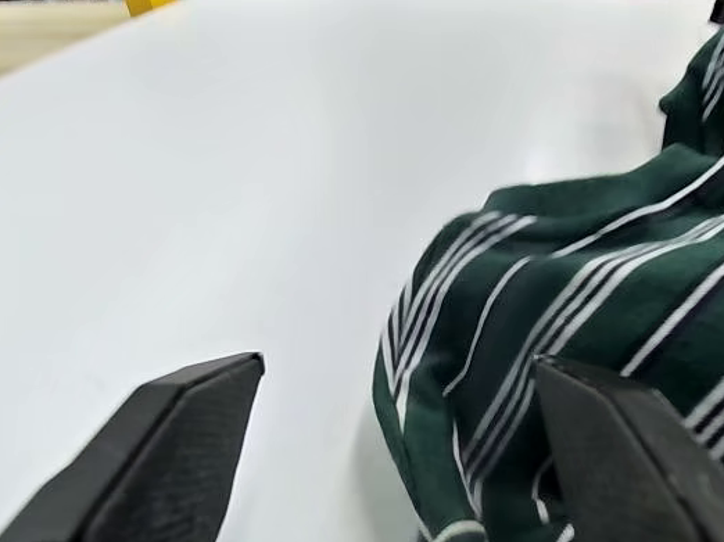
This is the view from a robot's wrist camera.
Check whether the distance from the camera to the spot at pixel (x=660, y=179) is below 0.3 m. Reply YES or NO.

YES.

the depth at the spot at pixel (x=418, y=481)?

About 0.101 m from the camera.

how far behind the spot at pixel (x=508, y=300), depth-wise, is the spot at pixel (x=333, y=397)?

Around 0.024 m, I think.

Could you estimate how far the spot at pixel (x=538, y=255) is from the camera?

I'd say 0.119 m.

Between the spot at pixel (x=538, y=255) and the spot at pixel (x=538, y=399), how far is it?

Estimated: 0.042 m.

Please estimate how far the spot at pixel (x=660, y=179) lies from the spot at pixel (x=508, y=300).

About 0.086 m.

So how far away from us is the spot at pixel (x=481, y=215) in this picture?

It's 0.140 m away.

